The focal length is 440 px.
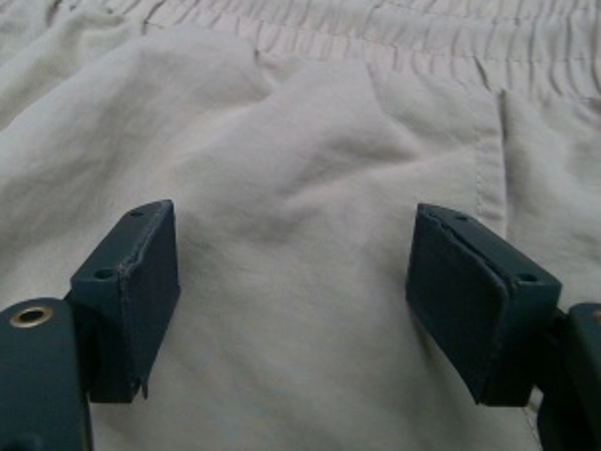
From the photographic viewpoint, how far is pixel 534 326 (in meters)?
0.073

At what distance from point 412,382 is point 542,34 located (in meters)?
0.138

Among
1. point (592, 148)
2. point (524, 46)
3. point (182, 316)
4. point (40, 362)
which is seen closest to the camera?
point (40, 362)

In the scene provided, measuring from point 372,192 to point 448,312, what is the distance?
4.4 centimetres

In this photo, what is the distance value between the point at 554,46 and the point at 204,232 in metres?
0.141

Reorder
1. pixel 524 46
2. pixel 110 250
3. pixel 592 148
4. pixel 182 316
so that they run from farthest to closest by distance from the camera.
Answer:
pixel 524 46, pixel 592 148, pixel 182 316, pixel 110 250

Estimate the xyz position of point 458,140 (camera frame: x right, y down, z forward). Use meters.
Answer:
(0.046, -0.025, 0.131)

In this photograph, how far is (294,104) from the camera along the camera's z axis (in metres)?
0.143

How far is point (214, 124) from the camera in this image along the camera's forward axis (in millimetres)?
140

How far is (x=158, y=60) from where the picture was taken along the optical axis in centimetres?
14.8

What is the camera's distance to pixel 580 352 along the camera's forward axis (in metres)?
0.065

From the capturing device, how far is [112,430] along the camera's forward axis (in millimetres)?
85

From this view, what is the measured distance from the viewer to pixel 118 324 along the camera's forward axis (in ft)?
0.219

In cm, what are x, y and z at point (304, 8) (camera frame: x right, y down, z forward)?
(0.1, -9.1, 18.1)

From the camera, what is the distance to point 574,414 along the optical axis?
67mm

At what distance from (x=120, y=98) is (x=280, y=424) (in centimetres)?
10.7

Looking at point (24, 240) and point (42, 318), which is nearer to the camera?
point (42, 318)

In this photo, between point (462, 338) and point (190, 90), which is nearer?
point (462, 338)

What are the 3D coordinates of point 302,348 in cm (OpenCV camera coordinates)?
(0.0, 2.7, 9.6)

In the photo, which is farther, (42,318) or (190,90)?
(190,90)

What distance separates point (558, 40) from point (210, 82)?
0.124 m

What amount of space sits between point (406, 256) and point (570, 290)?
0.116ft

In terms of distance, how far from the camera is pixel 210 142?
12.7 centimetres
